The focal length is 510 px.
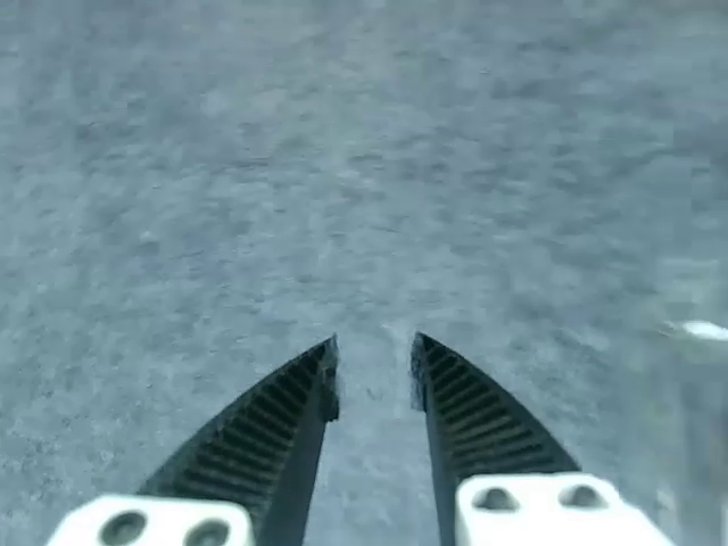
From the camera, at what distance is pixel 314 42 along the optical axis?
0.21m

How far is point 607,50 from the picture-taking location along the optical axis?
189mm

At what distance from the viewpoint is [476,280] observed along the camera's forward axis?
0.636ft

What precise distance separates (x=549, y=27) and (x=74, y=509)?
0.906 feet

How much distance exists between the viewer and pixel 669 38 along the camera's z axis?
0.19 metres

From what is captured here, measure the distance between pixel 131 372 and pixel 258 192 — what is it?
94 mm

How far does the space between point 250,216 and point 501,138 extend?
0.10 m

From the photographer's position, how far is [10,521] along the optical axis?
0.23m

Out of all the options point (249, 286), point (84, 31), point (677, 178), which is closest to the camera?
point (677, 178)

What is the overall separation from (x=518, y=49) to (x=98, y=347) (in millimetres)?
211

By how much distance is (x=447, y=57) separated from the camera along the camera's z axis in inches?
7.91

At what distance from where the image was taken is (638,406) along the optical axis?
181mm

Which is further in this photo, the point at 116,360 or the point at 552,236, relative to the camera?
the point at 116,360

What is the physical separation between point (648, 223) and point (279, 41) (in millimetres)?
161

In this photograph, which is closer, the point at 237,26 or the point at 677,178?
the point at 677,178

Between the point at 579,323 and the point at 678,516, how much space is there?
0.241ft

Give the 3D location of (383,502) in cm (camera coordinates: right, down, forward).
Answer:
(0.8, 8.8, 19.6)

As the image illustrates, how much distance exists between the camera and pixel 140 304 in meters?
0.22

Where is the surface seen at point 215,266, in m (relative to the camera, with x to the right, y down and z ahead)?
(-0.062, -0.002, 0.215)

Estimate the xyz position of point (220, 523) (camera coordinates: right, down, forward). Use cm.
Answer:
(-2.0, 3.6, 7.3)

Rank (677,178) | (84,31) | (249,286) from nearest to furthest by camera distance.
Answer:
1. (677,178)
2. (249,286)
3. (84,31)

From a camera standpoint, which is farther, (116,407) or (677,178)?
(116,407)

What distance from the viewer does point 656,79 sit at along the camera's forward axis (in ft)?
0.61
